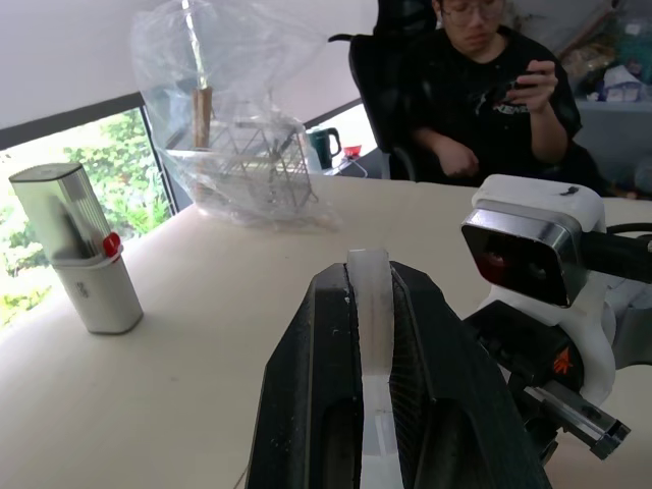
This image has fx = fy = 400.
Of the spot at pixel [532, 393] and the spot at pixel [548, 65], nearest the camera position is the spot at pixel [532, 393].
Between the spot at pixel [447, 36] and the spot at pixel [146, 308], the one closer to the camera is the spot at pixel [146, 308].
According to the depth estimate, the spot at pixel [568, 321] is 6.6 inches from the camera.
